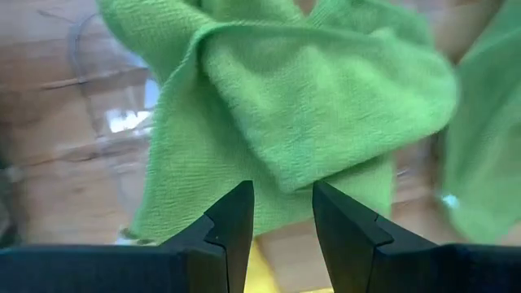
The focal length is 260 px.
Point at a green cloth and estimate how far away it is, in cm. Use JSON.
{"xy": [299, 93], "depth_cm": 12.4}
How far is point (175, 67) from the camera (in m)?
0.133
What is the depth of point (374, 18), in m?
0.153
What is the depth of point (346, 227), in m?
0.075
